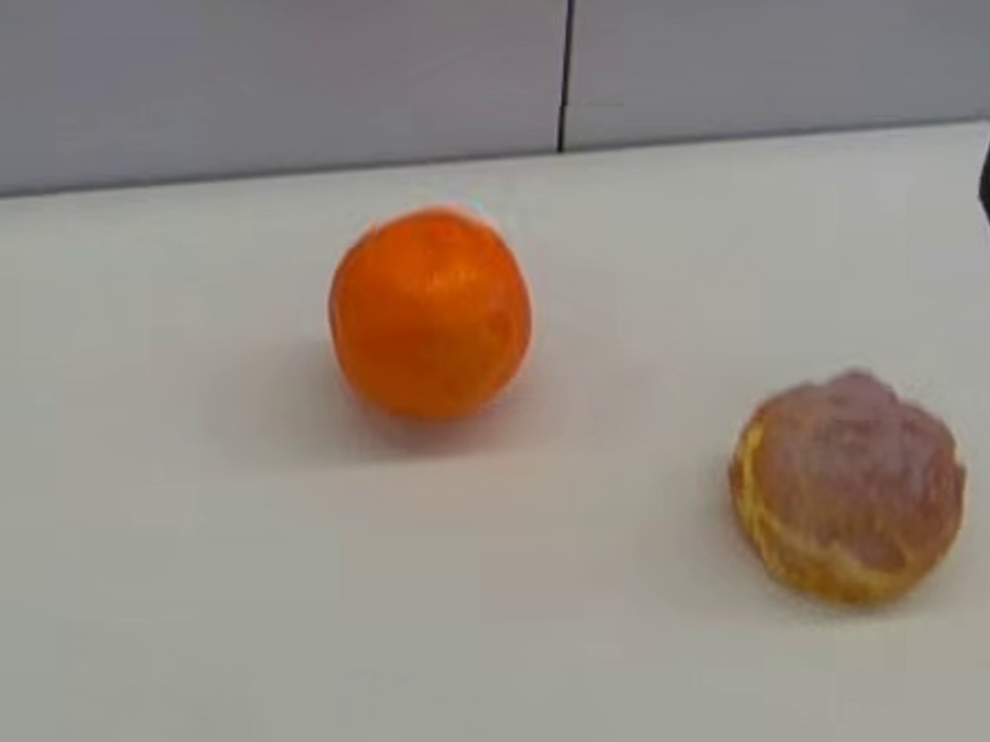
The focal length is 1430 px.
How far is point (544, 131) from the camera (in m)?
0.67
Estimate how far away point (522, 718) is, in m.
0.45
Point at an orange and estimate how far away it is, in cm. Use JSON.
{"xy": [434, 323], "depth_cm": 50.5}
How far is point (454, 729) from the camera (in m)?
0.45
